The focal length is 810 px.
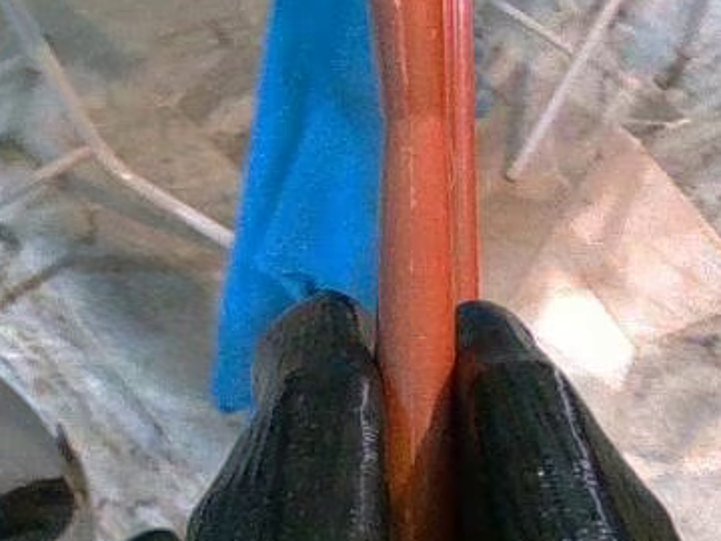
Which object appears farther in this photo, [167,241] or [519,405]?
[167,241]

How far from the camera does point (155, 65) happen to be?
51.14 inches

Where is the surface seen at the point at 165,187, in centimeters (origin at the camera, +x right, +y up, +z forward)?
(-27.5, 11.5, 115.1)

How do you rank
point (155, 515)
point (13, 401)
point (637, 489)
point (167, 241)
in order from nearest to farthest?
point (637, 489) → point (13, 401) → point (155, 515) → point (167, 241)

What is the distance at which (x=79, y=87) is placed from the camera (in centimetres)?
127.3

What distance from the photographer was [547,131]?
119.4cm

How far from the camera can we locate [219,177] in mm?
1160

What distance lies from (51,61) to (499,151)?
60.3 centimetres

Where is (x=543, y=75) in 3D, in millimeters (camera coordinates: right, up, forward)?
(279, 296, 1267)

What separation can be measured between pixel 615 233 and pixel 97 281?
0.679 meters

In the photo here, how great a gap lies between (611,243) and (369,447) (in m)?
1.059

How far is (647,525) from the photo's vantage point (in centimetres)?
6.2

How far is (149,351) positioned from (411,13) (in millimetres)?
936

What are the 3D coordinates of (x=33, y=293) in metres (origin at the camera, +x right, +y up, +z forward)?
(-0.419, -0.030, 1.032)

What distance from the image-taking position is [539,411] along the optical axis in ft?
0.223

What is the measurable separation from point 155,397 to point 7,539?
1.520 feet

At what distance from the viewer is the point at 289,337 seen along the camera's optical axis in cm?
8.4

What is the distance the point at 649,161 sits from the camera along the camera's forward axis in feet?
3.795

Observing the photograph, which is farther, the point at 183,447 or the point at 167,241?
the point at 167,241

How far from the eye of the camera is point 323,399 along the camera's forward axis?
0.221 ft

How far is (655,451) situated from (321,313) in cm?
90.1

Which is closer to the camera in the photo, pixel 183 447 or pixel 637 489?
pixel 637 489

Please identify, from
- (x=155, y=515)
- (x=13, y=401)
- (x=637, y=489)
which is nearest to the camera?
(x=637, y=489)
